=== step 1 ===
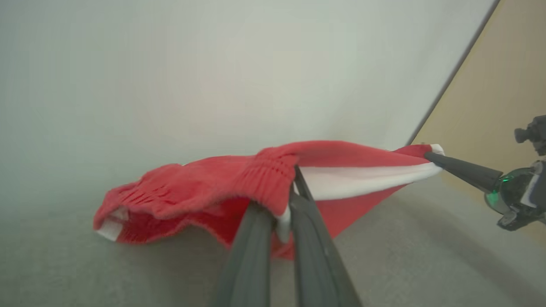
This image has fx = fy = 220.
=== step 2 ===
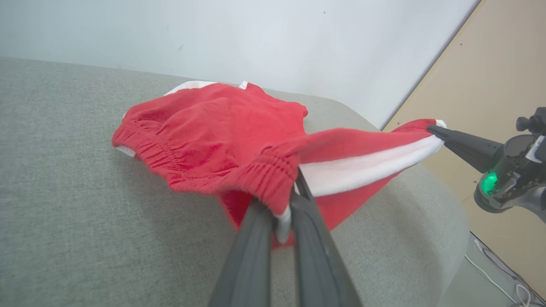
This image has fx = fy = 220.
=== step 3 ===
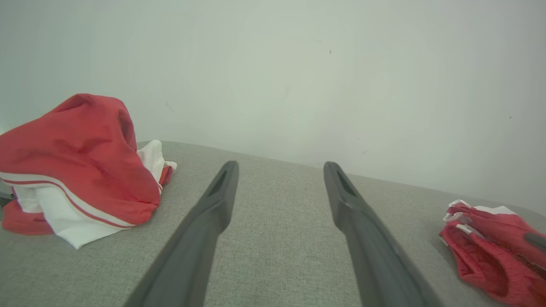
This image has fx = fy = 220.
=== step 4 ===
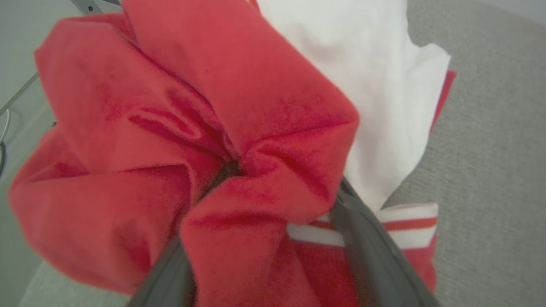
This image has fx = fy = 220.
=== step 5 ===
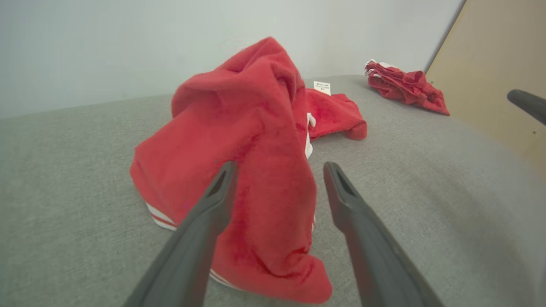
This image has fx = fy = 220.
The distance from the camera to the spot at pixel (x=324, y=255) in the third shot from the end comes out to twenty-five centimetres.
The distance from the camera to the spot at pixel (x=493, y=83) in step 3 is fifty-five centimetres.
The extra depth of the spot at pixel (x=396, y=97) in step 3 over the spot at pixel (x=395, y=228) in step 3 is twenty-seven centimetres.
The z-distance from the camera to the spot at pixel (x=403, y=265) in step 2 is twenty-five centimetres.
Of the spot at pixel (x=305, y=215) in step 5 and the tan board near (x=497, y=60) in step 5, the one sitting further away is the tan board near (x=497, y=60) in step 5.
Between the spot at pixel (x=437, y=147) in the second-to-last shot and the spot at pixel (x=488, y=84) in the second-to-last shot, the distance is six centimetres.
